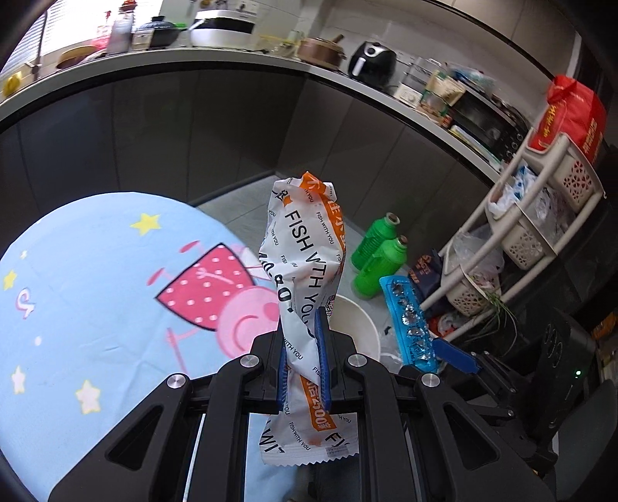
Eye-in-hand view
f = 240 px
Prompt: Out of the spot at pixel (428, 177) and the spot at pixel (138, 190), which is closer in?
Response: the spot at pixel (138, 190)

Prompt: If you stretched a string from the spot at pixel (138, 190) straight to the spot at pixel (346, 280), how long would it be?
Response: approximately 1.035 m

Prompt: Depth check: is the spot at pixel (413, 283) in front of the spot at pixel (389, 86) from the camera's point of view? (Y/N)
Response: Y

